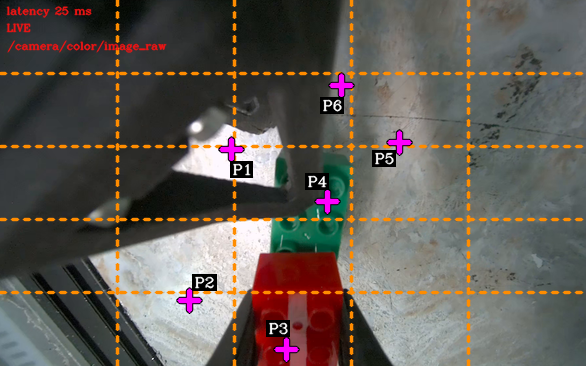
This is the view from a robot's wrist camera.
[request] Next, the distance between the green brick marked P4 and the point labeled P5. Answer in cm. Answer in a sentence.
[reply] My estimate is 6.2 cm.
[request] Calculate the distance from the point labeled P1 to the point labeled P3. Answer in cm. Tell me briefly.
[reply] Straight line: 9.4 cm.
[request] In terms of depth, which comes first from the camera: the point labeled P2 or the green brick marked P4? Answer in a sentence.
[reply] The green brick marked P4 is in front.
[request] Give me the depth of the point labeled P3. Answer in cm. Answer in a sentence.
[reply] It's about 8.1 cm away.
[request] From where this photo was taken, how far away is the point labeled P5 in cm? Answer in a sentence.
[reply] It's about 12.3 cm away.
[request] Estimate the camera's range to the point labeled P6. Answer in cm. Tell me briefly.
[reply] Somewhere near 11.5 cm.
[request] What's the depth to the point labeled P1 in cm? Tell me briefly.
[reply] 12.9 cm or so.
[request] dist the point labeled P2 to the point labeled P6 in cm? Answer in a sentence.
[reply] They're about 17.3 cm apart.
